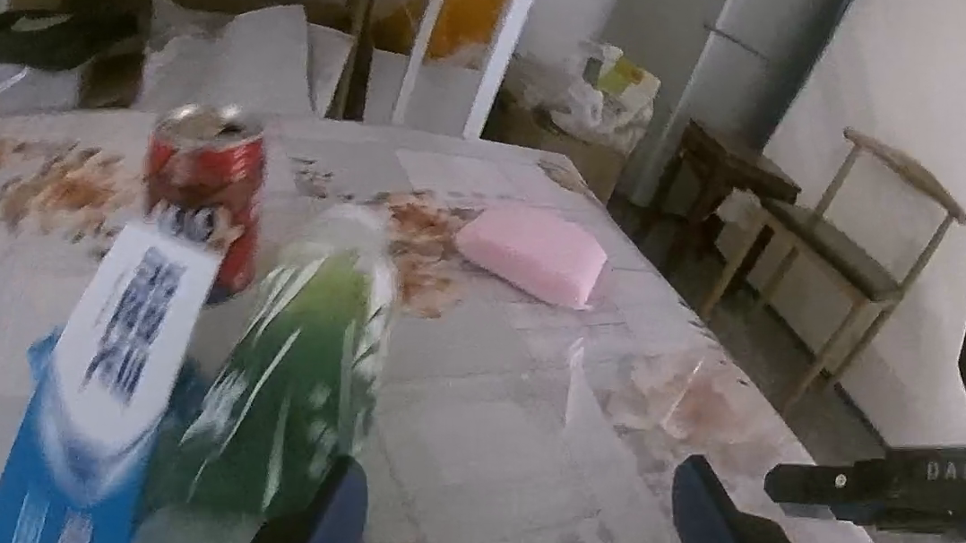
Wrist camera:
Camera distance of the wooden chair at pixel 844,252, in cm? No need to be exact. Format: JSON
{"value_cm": 118}
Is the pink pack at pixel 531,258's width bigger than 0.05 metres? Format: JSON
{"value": true}
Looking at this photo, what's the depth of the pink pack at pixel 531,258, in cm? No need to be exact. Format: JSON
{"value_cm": 36}
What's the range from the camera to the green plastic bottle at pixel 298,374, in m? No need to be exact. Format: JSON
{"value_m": 0.16}
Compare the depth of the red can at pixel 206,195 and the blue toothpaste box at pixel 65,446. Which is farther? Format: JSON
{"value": "red can"}
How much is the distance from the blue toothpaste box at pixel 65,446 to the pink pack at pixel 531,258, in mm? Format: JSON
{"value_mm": 295}
